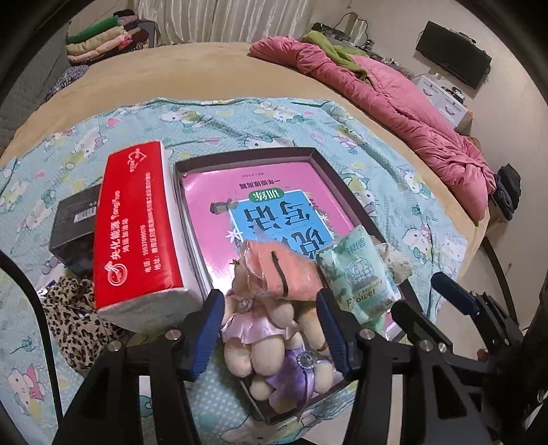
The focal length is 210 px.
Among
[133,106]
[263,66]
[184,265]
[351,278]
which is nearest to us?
[184,265]

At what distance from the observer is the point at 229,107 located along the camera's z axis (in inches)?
16.14

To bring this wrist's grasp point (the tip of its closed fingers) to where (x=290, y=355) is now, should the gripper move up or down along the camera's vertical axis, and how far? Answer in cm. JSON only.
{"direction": "down", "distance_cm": 5.2}

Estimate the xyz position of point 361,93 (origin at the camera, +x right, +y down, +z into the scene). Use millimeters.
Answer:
(328, -536, 585)

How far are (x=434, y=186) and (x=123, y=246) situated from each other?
0.684m

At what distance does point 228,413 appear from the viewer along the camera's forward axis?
14.3 centimetres

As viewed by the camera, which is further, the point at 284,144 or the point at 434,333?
the point at 284,144

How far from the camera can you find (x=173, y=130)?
33.1 cm

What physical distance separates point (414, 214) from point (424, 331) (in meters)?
0.332

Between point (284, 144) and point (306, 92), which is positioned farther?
point (306, 92)

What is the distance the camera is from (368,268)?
15.8 centimetres

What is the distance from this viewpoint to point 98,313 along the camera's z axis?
0.098 m

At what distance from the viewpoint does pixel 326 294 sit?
106 mm

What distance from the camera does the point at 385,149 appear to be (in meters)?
0.441

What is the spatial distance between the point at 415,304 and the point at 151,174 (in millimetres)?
334

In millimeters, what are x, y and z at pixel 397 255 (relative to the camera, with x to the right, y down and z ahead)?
(120, 15, 175)

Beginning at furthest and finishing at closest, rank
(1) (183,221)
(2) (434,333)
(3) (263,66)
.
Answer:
1. (3) (263,66)
2. (1) (183,221)
3. (2) (434,333)

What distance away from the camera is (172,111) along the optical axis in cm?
36.3

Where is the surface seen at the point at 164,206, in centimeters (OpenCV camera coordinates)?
(-8.5, -2.6, 15.0)

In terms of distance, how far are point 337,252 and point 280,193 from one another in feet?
0.472

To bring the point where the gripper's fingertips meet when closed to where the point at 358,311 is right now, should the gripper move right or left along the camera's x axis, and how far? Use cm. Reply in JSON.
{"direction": "right", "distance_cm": 7.3}

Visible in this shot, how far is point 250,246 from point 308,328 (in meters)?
0.076

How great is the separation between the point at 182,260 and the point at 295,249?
141mm

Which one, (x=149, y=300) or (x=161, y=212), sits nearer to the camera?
(x=149, y=300)

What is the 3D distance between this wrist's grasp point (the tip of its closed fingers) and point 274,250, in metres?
0.034

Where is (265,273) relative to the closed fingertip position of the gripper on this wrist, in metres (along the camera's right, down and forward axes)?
(-0.004, -0.013, 0.004)

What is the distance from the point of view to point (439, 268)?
29.4cm
